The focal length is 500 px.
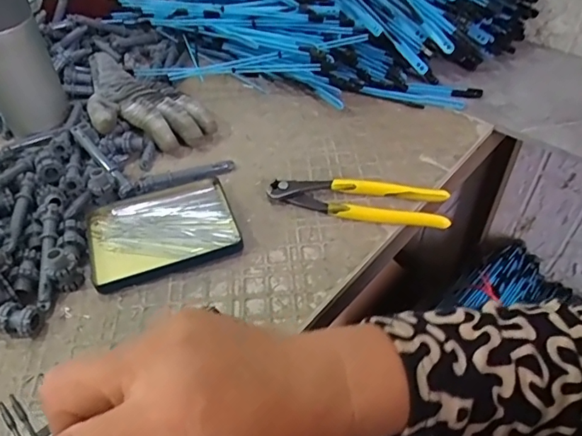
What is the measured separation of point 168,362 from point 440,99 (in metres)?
0.49

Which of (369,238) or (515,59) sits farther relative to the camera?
(515,59)

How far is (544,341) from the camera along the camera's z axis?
25.8cm

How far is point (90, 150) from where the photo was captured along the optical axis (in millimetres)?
498

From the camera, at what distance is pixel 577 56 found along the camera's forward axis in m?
0.63

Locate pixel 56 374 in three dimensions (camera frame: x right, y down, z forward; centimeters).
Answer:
(-8.5, 5.7, 18.2)

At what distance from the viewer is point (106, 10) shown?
68.0 cm

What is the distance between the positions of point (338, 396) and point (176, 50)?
1.868 feet

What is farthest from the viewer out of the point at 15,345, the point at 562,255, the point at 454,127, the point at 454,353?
the point at 562,255

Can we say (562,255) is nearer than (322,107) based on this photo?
No

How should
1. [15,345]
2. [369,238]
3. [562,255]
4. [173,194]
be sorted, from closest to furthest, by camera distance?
[15,345] < [369,238] < [173,194] < [562,255]

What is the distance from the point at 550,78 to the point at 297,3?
0.31 meters

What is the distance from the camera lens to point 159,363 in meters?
0.18

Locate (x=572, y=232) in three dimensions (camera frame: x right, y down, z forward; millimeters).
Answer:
(438, 23, 781)

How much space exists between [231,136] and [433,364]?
382 mm

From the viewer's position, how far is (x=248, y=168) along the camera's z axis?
0.52m

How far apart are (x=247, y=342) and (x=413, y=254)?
2.478 feet

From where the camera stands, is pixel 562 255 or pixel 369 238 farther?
pixel 562 255

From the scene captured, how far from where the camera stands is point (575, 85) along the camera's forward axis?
0.59 metres

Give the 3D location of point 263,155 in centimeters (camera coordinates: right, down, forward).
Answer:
(-2.9, -6.6, 52.9)

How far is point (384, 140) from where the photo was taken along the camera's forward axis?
549 millimetres

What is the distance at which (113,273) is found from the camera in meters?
0.42

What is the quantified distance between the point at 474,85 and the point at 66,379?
54.9cm
